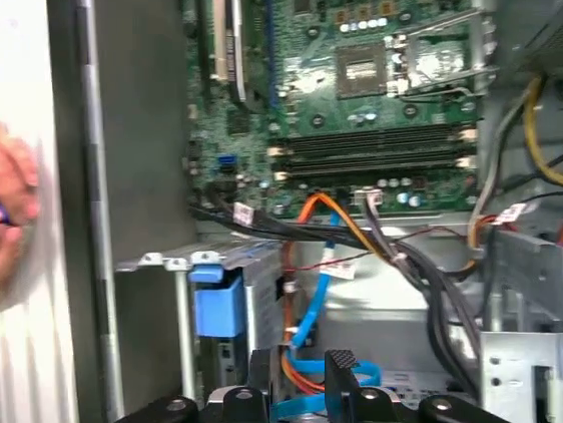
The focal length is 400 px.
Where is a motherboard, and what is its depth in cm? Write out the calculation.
Location: (338, 82)
Opposite edges: (188, 94), (480, 94)
Size in the image = 480 - 188 = 292 px
Physical size ≈ 25.0 cm
Depth = focal length × physical size / size in the image = 400 × 25.0 / 292 = 34.2 cm
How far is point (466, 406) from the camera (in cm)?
10.6
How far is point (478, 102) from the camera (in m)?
0.311
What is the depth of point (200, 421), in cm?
10.5
